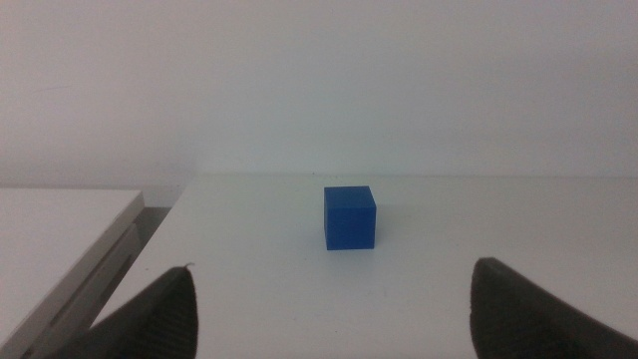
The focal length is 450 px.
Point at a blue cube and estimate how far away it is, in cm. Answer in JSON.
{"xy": [349, 200], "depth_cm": 45.4}
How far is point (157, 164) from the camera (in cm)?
63.8
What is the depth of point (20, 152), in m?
0.633
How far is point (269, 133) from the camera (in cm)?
61.3
